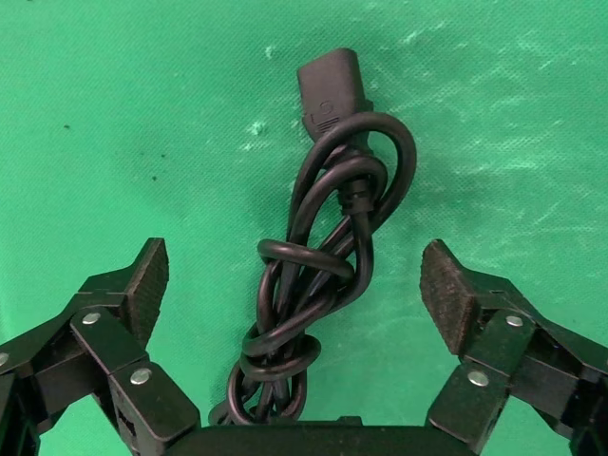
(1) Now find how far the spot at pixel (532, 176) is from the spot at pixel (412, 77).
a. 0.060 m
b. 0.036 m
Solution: a.
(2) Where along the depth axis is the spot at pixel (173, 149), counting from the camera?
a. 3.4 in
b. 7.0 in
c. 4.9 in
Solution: b.
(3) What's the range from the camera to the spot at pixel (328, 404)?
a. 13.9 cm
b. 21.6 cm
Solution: b.
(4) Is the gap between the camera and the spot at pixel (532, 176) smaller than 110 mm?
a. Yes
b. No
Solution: b.
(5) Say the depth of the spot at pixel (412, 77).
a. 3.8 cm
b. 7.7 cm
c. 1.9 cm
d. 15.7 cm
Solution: d.
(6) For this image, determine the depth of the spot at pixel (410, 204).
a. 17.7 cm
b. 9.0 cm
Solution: a.
